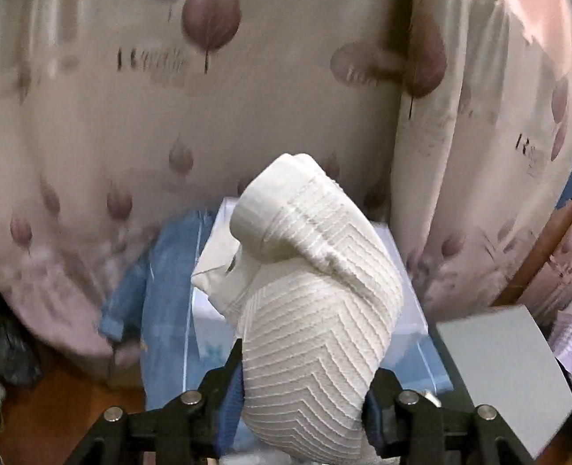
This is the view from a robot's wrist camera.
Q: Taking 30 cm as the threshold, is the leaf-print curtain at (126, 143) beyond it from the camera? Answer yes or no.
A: Yes
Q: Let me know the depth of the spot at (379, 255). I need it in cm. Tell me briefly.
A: The depth is 9.7 cm.
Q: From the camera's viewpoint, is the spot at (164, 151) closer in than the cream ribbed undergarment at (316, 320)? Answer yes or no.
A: No
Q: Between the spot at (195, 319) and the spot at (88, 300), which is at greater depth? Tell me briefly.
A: I'd go with the spot at (88, 300).
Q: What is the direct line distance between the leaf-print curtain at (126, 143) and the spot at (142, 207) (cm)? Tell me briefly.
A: Straight line: 15.0 cm.
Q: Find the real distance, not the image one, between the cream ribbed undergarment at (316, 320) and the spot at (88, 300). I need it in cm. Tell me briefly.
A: Close to 66.1 cm.
